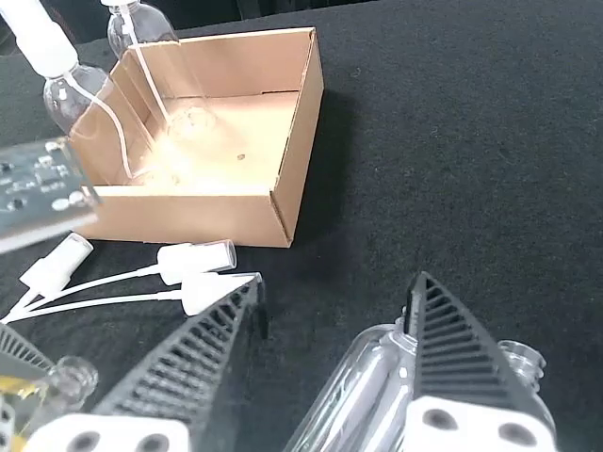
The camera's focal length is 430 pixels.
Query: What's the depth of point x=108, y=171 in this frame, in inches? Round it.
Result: I'd estimate 12 inches.
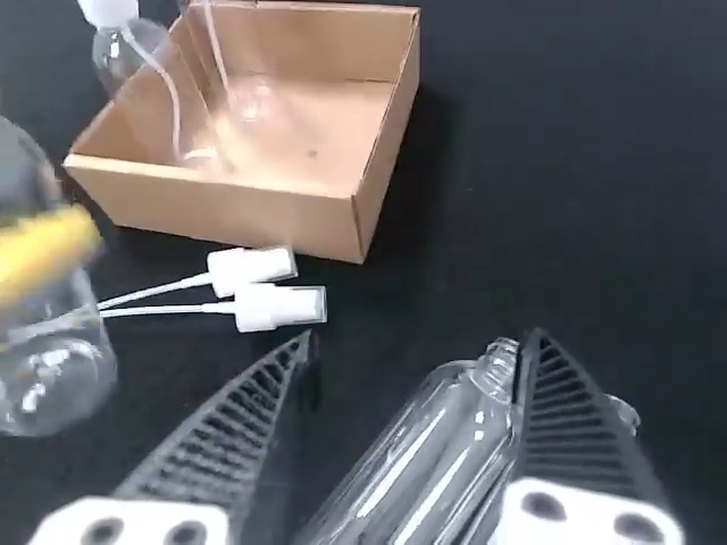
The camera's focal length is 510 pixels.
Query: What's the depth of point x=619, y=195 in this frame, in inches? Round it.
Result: I'd estimate 11 inches.
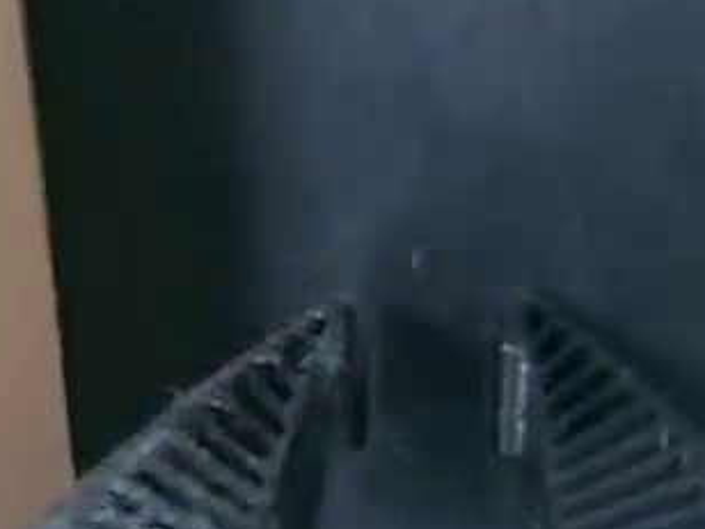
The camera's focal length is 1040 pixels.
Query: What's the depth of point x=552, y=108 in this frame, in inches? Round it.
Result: I'd estimate 5 inches.
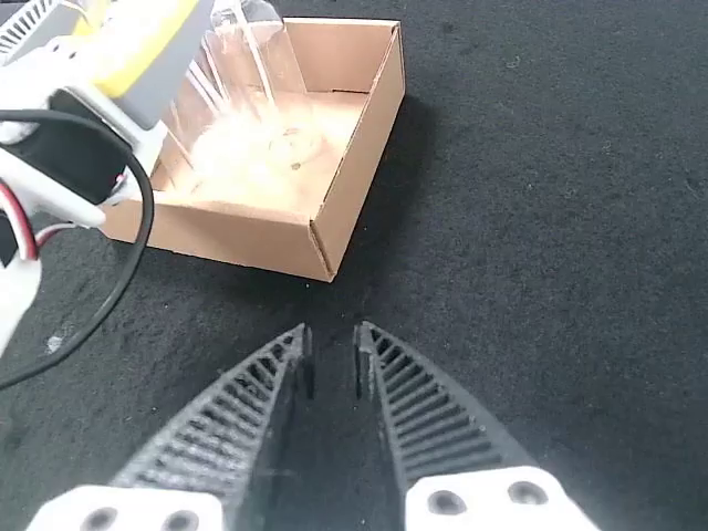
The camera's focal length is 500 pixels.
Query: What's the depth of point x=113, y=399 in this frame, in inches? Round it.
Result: I'd estimate 10 inches.
